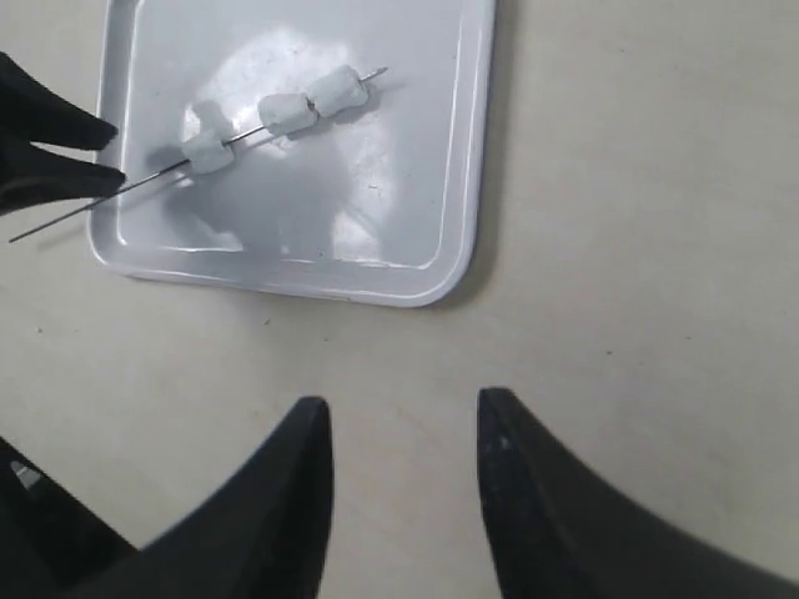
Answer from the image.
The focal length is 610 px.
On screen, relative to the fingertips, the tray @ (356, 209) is higher.
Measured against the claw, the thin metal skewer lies left.
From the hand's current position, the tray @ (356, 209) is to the left.
